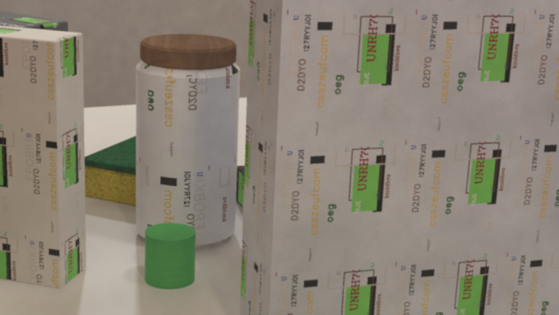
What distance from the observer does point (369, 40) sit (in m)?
0.51

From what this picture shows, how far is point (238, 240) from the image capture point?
2.493 ft

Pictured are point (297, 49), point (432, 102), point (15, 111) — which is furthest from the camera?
point (15, 111)

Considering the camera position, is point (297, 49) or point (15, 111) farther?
point (15, 111)

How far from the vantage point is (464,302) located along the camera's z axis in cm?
57.5

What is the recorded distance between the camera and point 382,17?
1.668 feet

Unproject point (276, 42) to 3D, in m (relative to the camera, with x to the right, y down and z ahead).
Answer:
(-0.001, -0.059, 0.502)

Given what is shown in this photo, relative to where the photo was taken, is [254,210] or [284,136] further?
[254,210]

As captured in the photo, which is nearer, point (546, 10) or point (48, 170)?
point (546, 10)

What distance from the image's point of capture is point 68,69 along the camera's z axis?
0.63 m

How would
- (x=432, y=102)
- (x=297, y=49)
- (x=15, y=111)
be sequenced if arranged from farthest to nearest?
1. (x=15, y=111)
2. (x=432, y=102)
3. (x=297, y=49)

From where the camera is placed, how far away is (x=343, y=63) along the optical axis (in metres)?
0.51

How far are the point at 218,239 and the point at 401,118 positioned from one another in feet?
0.83

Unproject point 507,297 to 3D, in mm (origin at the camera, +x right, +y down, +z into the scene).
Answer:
(136, 84, 583)

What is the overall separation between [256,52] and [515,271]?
0.20 meters

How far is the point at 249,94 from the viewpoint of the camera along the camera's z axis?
55.5 centimetres

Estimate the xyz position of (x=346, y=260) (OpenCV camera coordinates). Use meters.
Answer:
(0.037, 0.057, 0.543)

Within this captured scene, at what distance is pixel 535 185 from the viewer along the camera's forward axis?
22.32 inches

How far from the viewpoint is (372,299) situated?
0.56 metres

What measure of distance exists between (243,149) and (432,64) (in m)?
0.50

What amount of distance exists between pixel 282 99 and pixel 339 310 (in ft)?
0.42

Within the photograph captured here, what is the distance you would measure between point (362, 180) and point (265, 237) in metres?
0.06

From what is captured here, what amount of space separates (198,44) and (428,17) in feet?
0.79
